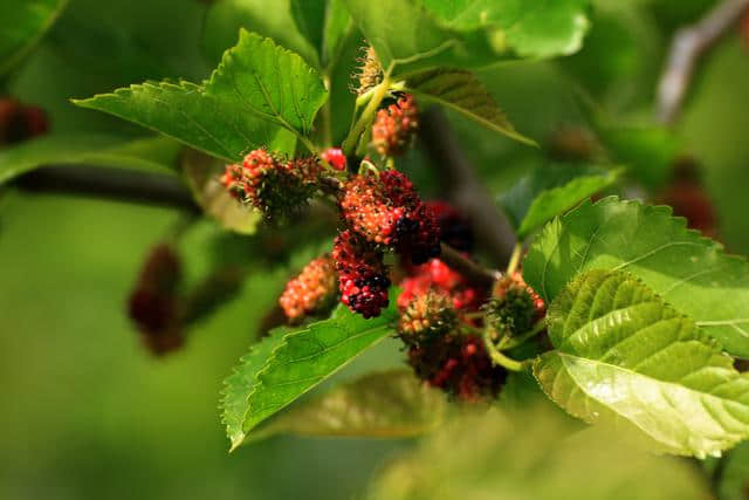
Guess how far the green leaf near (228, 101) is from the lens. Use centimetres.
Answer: The camera sees the green leaf near (228, 101) at a depth of 29.6 centimetres.
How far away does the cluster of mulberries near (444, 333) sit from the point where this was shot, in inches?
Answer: The camera sees the cluster of mulberries near (444, 333) at a depth of 12.6 inches.
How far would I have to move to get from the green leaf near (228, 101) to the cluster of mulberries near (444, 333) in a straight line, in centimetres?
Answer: The 3D distance between the green leaf near (228, 101) and the cluster of mulberries near (444, 333) comes to 7.7 centimetres.
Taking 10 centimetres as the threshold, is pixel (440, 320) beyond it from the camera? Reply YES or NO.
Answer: YES
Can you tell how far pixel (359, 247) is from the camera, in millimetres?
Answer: Relative to the camera, pixel (359, 247) sits at a depth of 304 millimetres.
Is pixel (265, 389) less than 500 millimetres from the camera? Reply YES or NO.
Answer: YES
